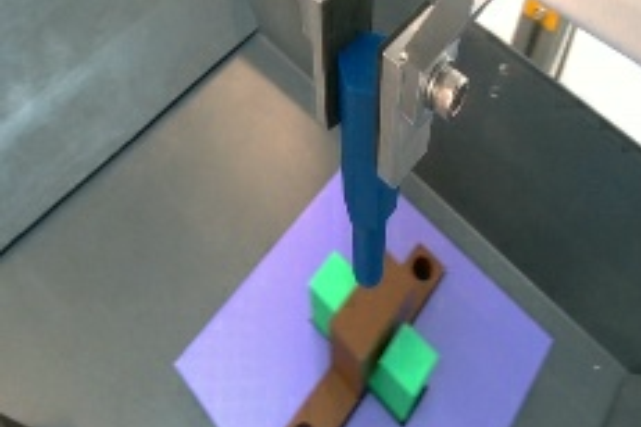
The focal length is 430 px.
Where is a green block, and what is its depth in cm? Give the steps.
Position in the image: (400, 378)
Edges: (385, 403), (424, 339)
Size in the image = sqrt((424 - 385)^2 + (403 - 339)^2) = 75 px
True size ≈ 5.5 cm
Depth = focal length * true size / size in the image = 430 * 5.5 / 75 = 31.5 cm
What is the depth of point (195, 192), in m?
0.490
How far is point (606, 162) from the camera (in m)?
0.364
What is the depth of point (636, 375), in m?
0.405
